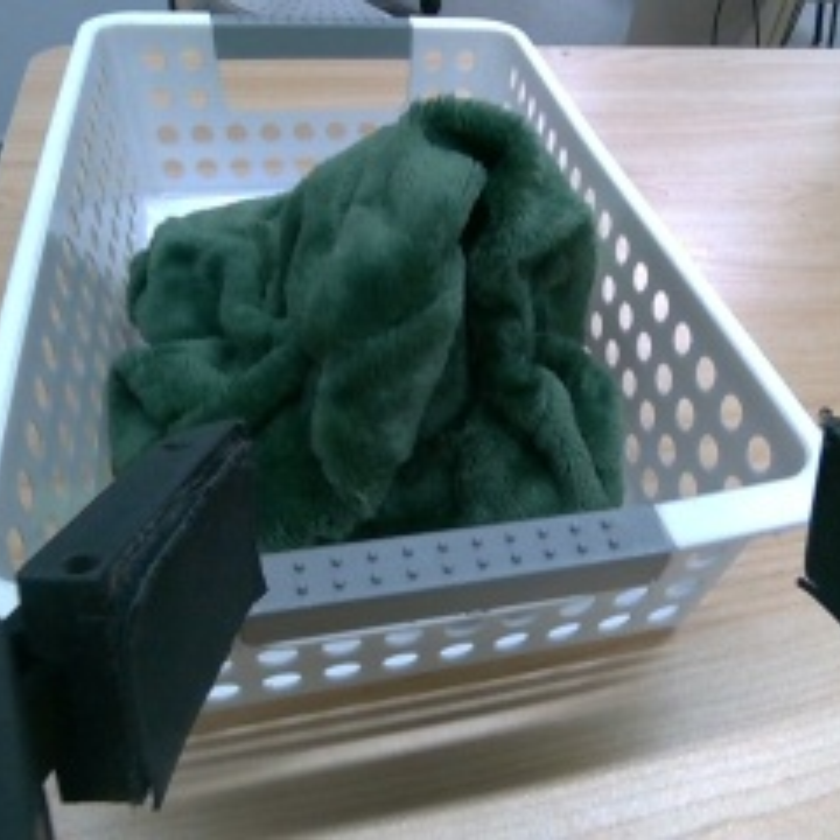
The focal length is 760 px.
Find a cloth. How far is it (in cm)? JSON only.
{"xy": [358, 306], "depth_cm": 16.5}
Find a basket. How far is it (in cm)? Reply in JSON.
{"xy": [446, 600], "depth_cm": 13.8}
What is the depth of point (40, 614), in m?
0.063
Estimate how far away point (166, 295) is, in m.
0.237
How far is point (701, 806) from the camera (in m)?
0.184
